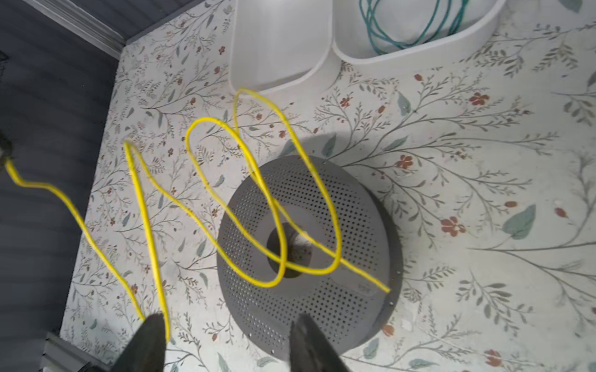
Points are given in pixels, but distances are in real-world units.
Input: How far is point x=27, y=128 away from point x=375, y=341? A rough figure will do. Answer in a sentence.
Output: The distance is about 0.78 meters.
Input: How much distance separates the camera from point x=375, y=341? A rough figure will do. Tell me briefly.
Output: 0.36 meters.
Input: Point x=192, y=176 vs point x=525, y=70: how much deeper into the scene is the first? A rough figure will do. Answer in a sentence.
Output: It's 0.18 meters deeper.
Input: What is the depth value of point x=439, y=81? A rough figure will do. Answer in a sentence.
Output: It's about 0.38 meters away.
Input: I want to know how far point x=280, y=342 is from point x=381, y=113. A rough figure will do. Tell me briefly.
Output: ~0.27 meters
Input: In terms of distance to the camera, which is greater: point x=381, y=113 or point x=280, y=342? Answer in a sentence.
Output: It would be point x=381, y=113.
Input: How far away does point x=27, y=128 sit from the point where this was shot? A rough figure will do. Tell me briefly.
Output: Roughly 0.59 meters from the viewpoint.
